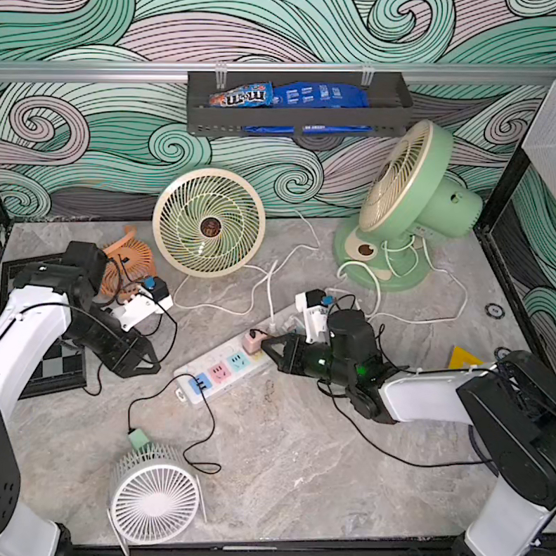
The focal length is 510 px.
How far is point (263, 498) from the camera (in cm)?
83.0
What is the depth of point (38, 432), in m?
0.900
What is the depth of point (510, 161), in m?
1.139
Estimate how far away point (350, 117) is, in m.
0.911
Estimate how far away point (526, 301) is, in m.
1.128
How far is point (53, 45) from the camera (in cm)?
96.1
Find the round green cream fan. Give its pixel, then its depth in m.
(207, 222), 1.034 m
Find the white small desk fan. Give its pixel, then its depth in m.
(156, 500), 0.734 m
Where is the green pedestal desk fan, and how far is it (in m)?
(415, 195), 0.871 m
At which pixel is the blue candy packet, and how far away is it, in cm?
(287, 95), 94.3 cm
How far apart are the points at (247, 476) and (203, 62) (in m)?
0.754
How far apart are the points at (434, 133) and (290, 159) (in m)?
0.334
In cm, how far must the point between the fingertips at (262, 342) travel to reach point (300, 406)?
13.7
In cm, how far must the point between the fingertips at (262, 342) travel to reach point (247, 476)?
22.5
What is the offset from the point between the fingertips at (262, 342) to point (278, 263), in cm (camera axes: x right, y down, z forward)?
5.2, -14.2, 21.8
